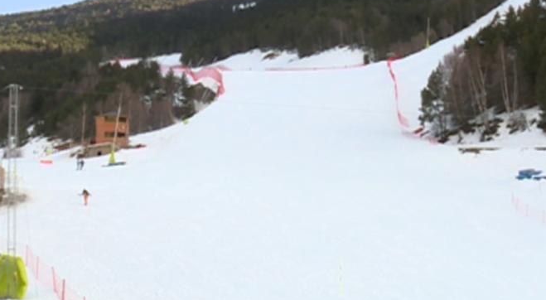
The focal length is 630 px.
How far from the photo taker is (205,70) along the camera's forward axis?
75938 millimetres

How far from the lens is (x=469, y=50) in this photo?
138 feet

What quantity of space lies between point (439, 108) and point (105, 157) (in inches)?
879

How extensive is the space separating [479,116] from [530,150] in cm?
914

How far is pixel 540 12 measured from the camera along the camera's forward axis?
4282 centimetres

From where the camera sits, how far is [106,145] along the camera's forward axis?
153 ft

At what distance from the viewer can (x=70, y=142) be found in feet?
196

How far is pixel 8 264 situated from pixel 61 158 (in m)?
34.9

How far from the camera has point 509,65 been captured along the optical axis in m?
38.4

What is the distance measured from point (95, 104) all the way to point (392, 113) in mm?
38354

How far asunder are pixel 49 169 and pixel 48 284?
24.9 metres

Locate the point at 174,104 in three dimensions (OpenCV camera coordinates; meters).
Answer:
(-11.19, -5.15, 71.26)

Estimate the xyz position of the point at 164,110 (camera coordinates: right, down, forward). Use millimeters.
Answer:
(-11723, -4273, 67852)

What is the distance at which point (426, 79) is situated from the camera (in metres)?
54.5

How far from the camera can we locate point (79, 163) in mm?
38045

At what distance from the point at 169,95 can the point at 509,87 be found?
143 ft

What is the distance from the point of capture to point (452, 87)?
39.3 m

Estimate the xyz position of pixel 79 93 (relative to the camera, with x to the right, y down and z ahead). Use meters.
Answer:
(-23.61, -6.97, 76.91)
